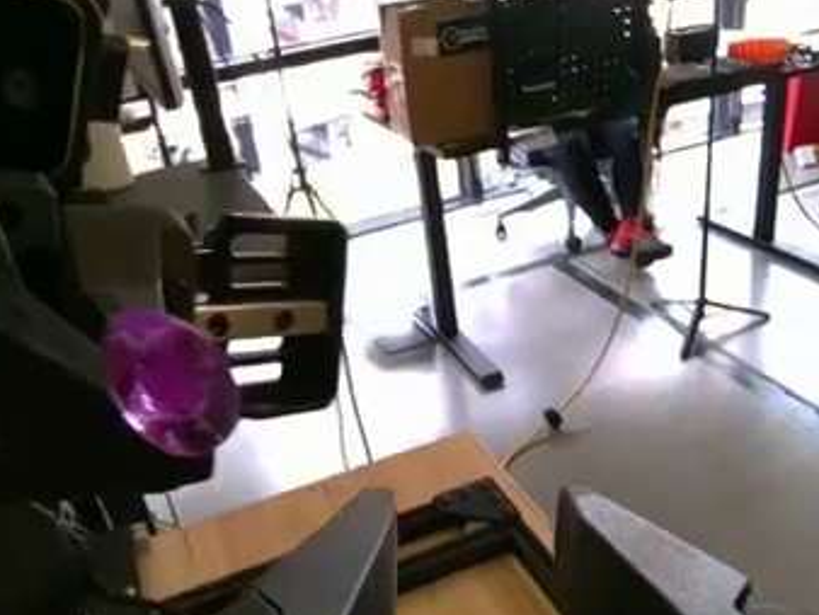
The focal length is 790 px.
Give the along-axis distance from the fingertip plane to the tiny purple trinket. No need to be exact. Answer in a sentence. -> Along the gripper's pointing direction, the tiny purple trinket lies ahead of the fingertips by 6 millimetres.
What planar move lines the claw up with the tiny purple trinket, no forward motion? No need to be exact. Answer in a sentence. -> To aim the arm at the tiny purple trinket, jog it 44 millimetres left and 20 millimetres up.
